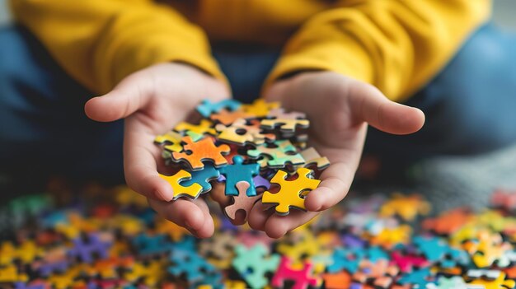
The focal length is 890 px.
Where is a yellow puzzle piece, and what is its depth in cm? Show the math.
Location: (290, 190)
Edges: (263, 202), (318, 179)
Span in pixels = √((318 − 263)² + (202 − 179)²) = 60 px
Actual span ≈ 2.5 cm
Distance from the camera = focal length × actual span ÷ span in pixels = 890 × 2.5 ÷ 60 = 37.1 cm
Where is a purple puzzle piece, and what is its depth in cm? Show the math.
Location: (89, 248)
Edges: (68, 250), (110, 246)
Span in pixels = √((110 − 68)² + (250 − 246)²) = 42 px
Actual span ≈ 2.1 cm
Distance from the camera = focal length × actual span ÷ span in pixels = 890 × 2.1 ÷ 42 = 44.5 cm
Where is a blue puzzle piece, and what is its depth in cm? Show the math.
Location: (441, 252)
Edges: (413, 240), (469, 263)
Span in pixels = √((469 − 413)² + (263 − 240)²) = 61 px
Actual span ≈ 3.0 cm
Distance from the camera = focal length × actual span ÷ span in pixels = 890 × 3.0 ÷ 61 = 43.8 cm
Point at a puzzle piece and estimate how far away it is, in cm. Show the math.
Location: (243, 133)
Edges: (217, 130), (275, 137)
Span in pixels = √((275 − 217)² + (137 − 130)²) = 58 px
Actual span ≈ 2.7 cm
Distance from the camera = focal length × actual span ÷ span in pixels = 890 × 2.7 ÷ 58 = 41.4 cm
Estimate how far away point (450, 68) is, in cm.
50.4
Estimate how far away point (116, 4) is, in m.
0.502
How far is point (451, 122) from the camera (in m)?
0.513
